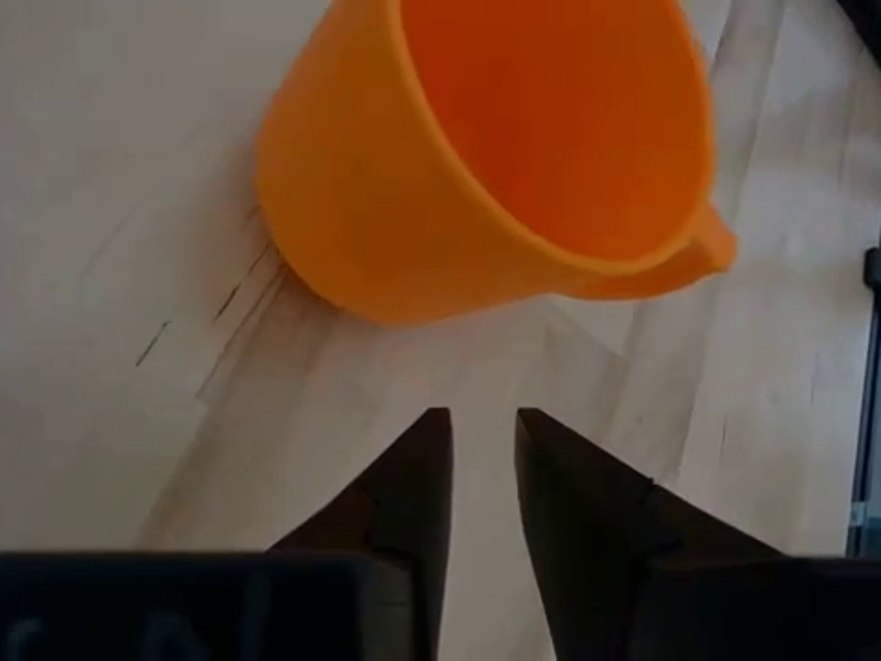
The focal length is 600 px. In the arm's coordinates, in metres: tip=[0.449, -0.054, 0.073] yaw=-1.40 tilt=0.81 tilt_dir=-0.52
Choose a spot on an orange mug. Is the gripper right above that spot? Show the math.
Orange mug: at (485, 140)
Spot straight below the gripper: (323, 457)
Gap right in the image ≈ 0.031 m
Gap up in the image ≈ 0.091 m
Image right, in the arm's axes = (cos(yaw), sin(yaw)) = (cos(-1.40), sin(-1.40)) = (0.170, -0.985)
Image up, in the arm's axes = (-sin(yaw), cos(yaw)) = (0.985, 0.170)
Move = gap right × image right + gap up × image up = 0.031 × (0.170, -0.985) + 0.091 × (0.985, 0.170) = (0.095, -0.015) m
Goal = tip + move = (0.449, -0.054) + (0.095, -0.015) = (0.544, -0.069) m
Length of the move = √(0.095² + (-0.015)²) = 0.096 m
Lined up (within 0.02 m)? 0.096 ≥ 0.02, so no
